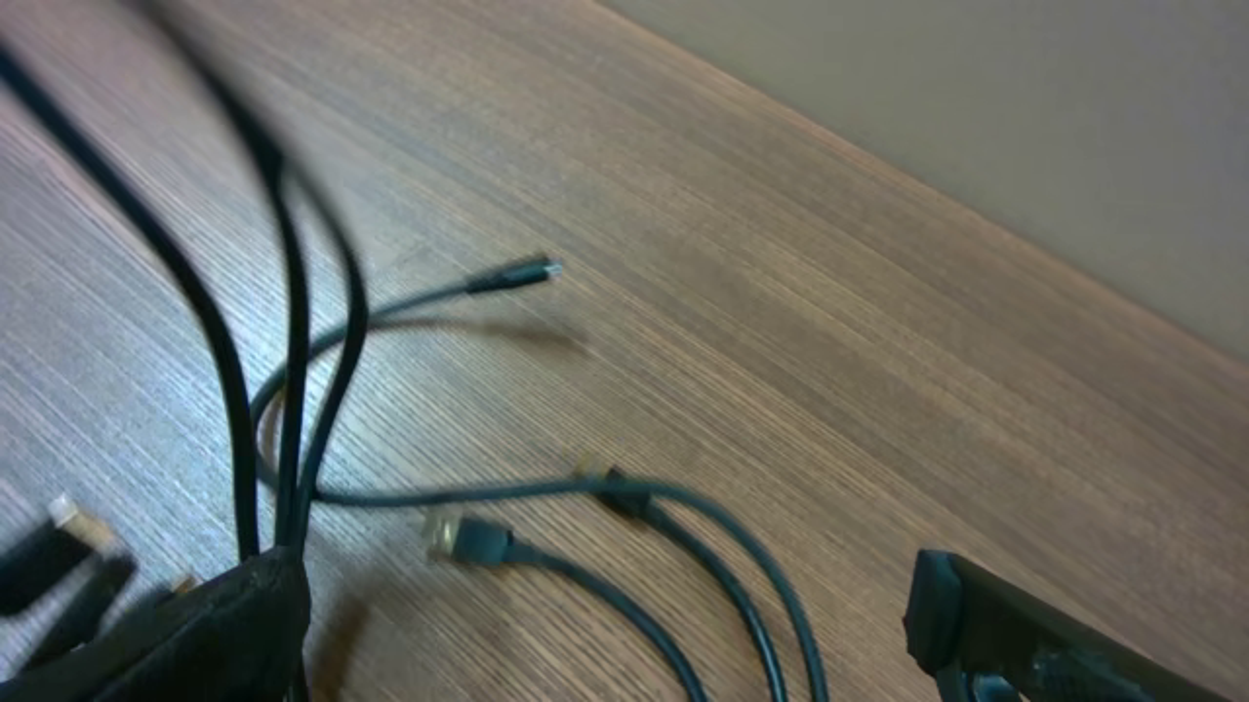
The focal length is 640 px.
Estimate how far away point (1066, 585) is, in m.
0.271
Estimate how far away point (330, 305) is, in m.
0.288
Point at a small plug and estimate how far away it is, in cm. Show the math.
Pixel: (527, 272)
Opposite edges: (464, 287), (561, 263)
Apparent size = √((561 - 464)² + (287 - 263)²) = 100 px
True size ≈ 5.1 cm
Distance = focal length × true size / apparent size = 640 × 5.1 / 100 = 32.6 cm
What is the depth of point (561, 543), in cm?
24.3
